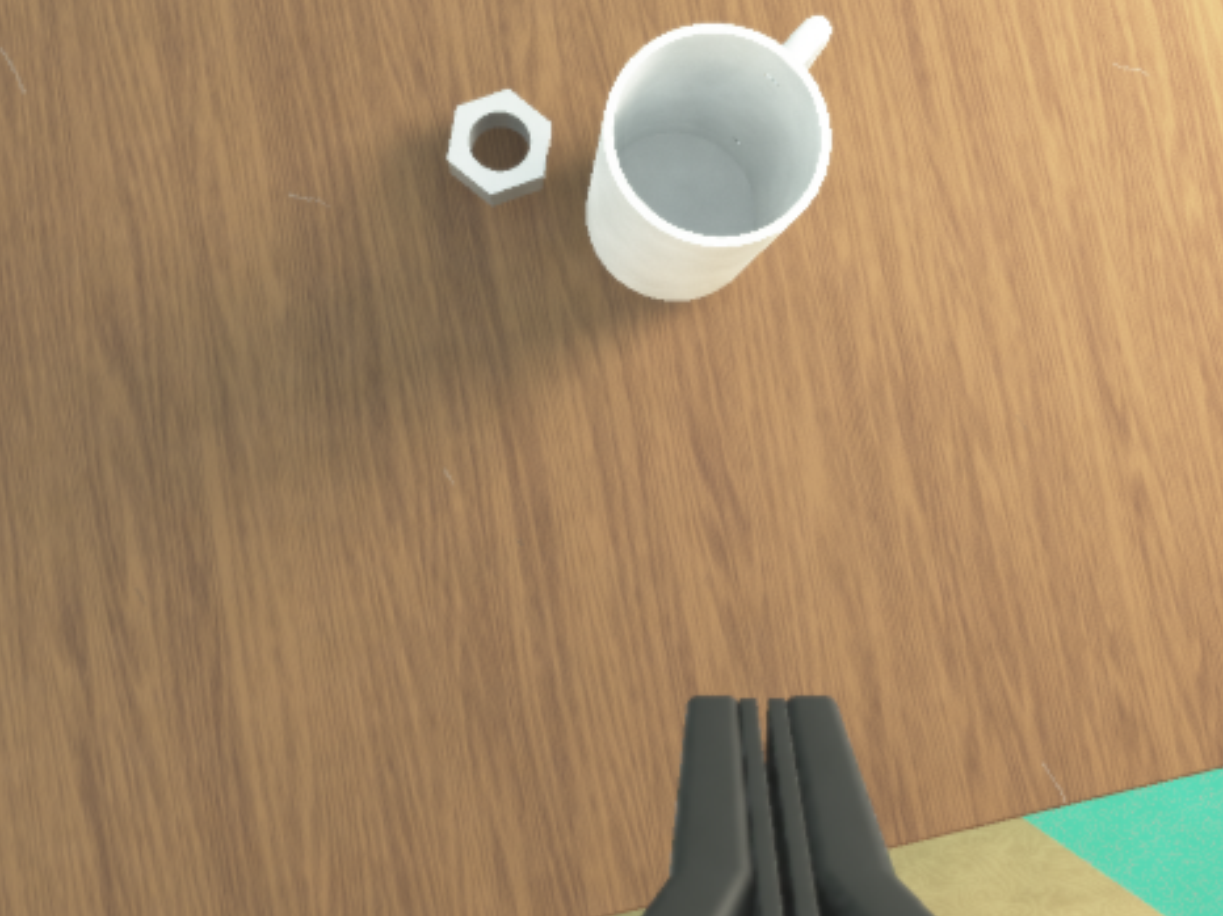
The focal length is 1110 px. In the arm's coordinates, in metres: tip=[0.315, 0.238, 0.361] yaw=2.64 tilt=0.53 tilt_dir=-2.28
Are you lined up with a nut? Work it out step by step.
Nut: at (486, 119)
Going straight down, the gripper lands at: (587, 540)
Gap right in the image ≈ -0.042 m
Gap up in the image ≈ 0.171 m
Image right, in the arm's axes = (cos(yaw), sin(yaw)) = (cos(2.64), sin(2.64)) = (-0.877, 0.481)
Image up, in the arm's axes = (-sin(yaw), cos(yaw)) = (-0.481, -0.877)
Move = gap right * image right + gap up * image up = -0.042 * (-0.877, 0.481) + 0.171 * (-0.481, -0.877) = (-0.045, -0.170) m
Target = tip + move = (0.315, 0.238) + (-0.045, -0.170) = (0.270, 0.068) m
Distance to move = sqrt((-0.045)^2 + (-0.170)^2) = 0.176 m
Lined up (within 0.02 m)? 0.176 >= 0.02, so no
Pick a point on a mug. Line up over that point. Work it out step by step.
Mug: at (707, 156)
Going straight down, the gripper lands at: (587, 540)
Gap right in the image ≈ 0.050 m
Gap up in the image ≈ 0.160 m
Image right, in the arm's axes = (cos(yaw), sin(yaw)) = (cos(2.64), sin(2.64)) = (-0.877, 0.481)
Image up, in the arm's axes = (-sin(yaw), cos(yaw)) = (-0.481, -0.877)
Move = gap right * image right + gap up * image up = 0.050 * (-0.877, 0.481) + 0.160 * (-0.481, -0.877) = (-0.121, -0.116) m
Target = tip + move = (0.315, 0.238) + (-0.121, -0.116) = (0.194, 0.122) m
Distance to move = sqrt((-0.121)^2 + (-0.116)^2) = 0.168 m
Lined up before the move (within 0.02 m)? 0.168 >= 0.02, so no
